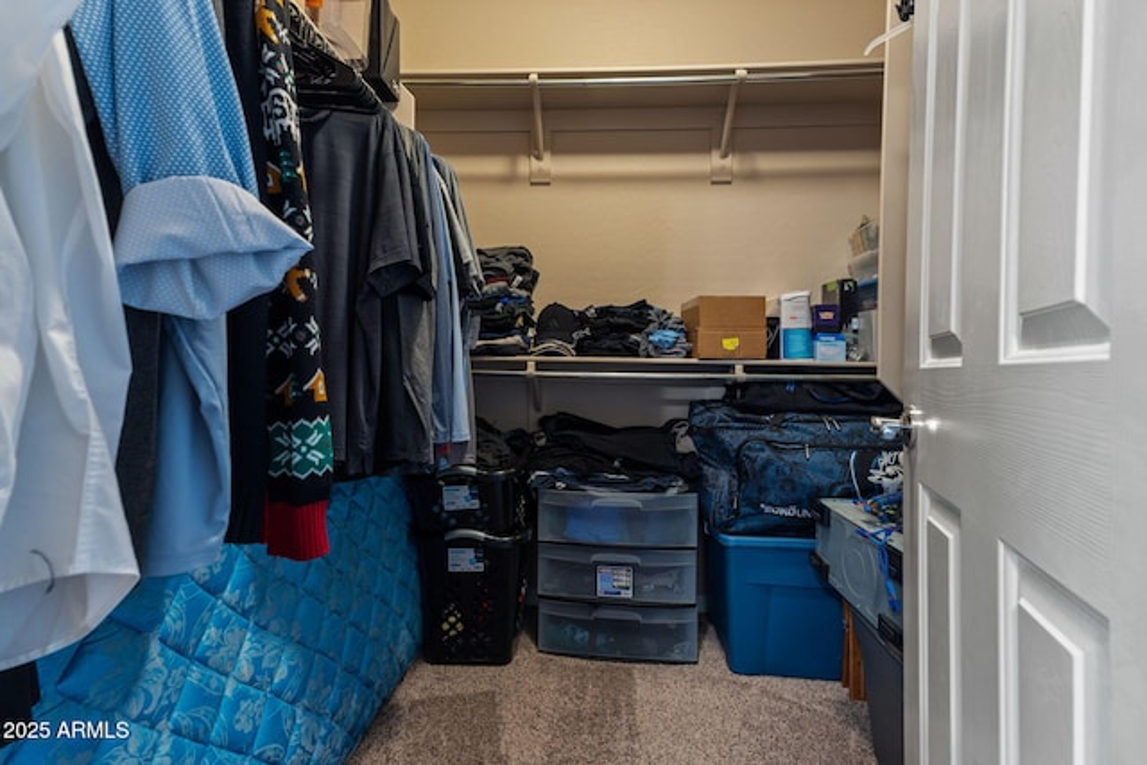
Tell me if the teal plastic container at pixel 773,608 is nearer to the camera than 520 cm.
Yes.

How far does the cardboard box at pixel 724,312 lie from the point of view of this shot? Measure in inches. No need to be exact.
88

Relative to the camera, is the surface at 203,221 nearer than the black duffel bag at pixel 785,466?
Yes.

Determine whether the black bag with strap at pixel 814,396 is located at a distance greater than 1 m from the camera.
Yes.

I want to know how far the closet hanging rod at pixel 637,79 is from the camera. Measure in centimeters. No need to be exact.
226

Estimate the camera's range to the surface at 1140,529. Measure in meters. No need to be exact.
0.72

